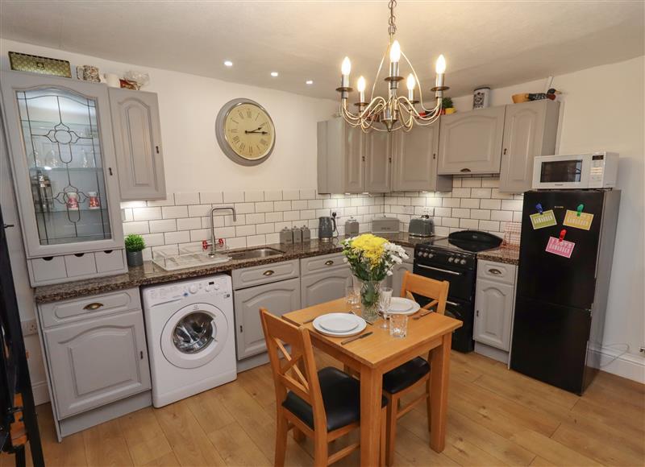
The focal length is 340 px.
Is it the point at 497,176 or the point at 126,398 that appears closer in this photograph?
the point at 126,398

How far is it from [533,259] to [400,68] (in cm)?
177

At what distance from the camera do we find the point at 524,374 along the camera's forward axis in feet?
8.91

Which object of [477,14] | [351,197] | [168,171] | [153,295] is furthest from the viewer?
[351,197]

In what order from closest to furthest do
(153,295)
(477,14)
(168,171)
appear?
(477,14) < (153,295) < (168,171)

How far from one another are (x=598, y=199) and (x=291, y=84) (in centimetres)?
255

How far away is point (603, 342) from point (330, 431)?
2627 millimetres

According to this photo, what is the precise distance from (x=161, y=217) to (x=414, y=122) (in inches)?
107

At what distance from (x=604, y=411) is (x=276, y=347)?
231cm

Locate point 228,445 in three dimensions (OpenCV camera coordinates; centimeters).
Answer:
(-56, 127, 202)

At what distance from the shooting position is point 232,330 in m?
2.62

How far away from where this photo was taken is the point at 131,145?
2354mm

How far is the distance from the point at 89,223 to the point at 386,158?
2898mm

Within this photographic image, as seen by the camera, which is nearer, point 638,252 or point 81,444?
point 81,444

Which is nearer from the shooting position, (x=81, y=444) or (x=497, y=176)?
(x=81, y=444)

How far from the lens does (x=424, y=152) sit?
3.57 m

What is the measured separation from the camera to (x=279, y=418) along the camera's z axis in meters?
1.72

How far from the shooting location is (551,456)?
75.2 inches

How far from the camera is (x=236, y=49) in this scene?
88.9 inches

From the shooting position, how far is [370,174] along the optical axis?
3.74 metres

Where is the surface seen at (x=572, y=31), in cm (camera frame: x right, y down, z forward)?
(146, -118, 198)

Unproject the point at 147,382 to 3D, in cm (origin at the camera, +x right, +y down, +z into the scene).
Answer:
(-119, 102, 232)

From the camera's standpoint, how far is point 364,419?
1535mm
